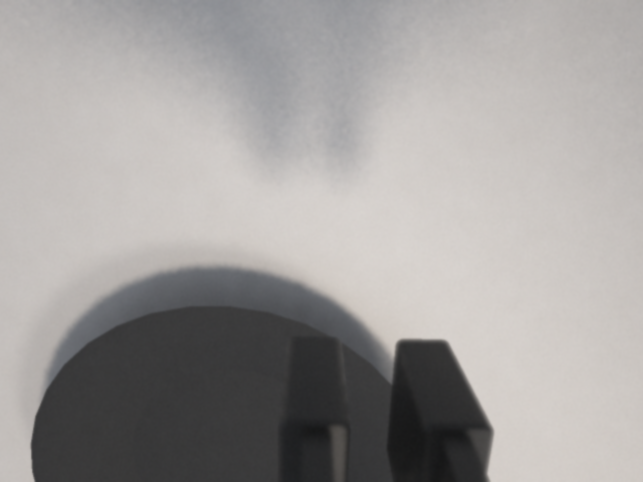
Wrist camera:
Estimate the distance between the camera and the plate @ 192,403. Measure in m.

0.183 meters

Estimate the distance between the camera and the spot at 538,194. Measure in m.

0.159 meters

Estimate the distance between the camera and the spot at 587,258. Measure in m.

0.166 meters

